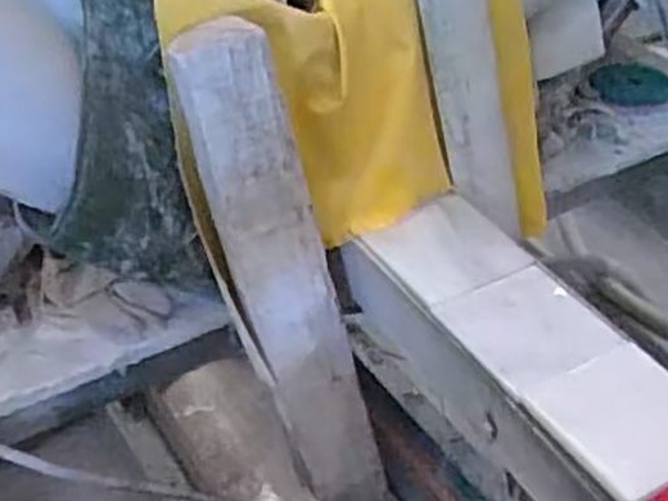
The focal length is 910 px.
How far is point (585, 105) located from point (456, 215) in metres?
0.287

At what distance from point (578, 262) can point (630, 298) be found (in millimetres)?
105

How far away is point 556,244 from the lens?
1571 mm

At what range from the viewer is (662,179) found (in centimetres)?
130.7

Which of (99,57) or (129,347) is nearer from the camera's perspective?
(99,57)

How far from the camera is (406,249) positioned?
2.338 feet

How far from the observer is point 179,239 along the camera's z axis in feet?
2.202

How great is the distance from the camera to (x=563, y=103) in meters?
0.847

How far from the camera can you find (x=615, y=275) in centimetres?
151.1

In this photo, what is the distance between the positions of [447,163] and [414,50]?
102 mm

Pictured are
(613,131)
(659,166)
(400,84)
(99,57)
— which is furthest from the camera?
(659,166)

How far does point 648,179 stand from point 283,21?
0.826 meters

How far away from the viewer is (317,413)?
74.0cm

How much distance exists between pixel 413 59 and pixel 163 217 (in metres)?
0.234

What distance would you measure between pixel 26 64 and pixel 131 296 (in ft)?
0.729

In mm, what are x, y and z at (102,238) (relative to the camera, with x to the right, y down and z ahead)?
(-156, -8, 620)

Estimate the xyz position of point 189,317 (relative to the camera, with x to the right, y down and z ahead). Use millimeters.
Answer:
(-118, 55, 747)

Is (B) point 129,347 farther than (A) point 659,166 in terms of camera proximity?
No

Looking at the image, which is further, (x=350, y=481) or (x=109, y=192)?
(x=350, y=481)

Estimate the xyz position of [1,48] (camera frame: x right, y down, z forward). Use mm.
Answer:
(-198, -121, 555)

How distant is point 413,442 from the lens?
875 mm

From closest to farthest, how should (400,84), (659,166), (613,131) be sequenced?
(400,84), (613,131), (659,166)

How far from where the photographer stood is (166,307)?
73.8cm
